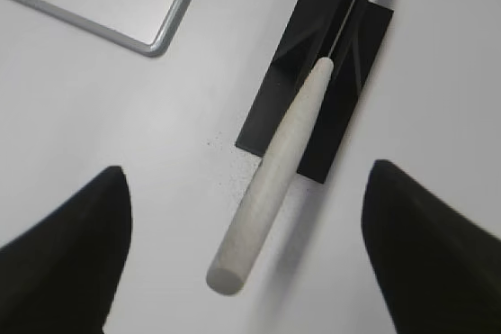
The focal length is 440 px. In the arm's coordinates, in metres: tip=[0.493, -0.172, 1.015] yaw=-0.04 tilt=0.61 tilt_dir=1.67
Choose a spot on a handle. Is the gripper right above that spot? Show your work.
Handle: at (273, 179)
Going straight down, the gripper lands at: (263, 194)
Gap right in the image ≈ 0.005 m
Gap up in the image ≈ 0.007 m
Image right, in the arm's axes = (cos(yaw), sin(yaw)) = (cos(-0.04), sin(-0.04)) = (0.999, -0.040)
Image up, in the arm's axes = (-sin(yaw), cos(yaw)) = (0.040, 0.999)
Move = gap right * image right + gap up * image up = 0.005 * (0.999, -0.040) + 0.007 * (0.040, 0.999) = (0.005, 0.007) m
Goal = tip + move = (0.493, -0.172) + (0.005, 0.007) = (0.498, -0.165) m
Distance to move = sqrt(0.005^2 + 0.007^2) = 0.009 m
Lined up (within 0.02 m)? 0.009 < 0.02, so yes
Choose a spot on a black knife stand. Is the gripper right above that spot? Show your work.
Black knife stand: at (353, 95)
Going straight down, the gripper lands at: (263, 194)
Gap right in the image ≈ 0.067 m
Gap up in the image ≈ 0.075 m
Image right, in the arm's axes = (cos(yaw), sin(yaw)) = (cos(-0.04), sin(-0.04)) = (0.999, -0.040)
Image up, in the arm's axes = (-sin(yaw), cos(yaw)) = (0.040, 0.999)
Move = gap right * image right + gap up * image up = 0.067 * (0.999, -0.040) + 0.075 * (0.040, 0.999) = (0.070, 0.072) m
Goal = tip + move = (0.493, -0.172) + (0.070, 0.072) = (0.563, -0.100) m
Distance to move = sqrt(0.070^2 + 0.072^2) = 0.100 m
Lined up (within 0.02 m)? 0.100 >= 0.02, so no
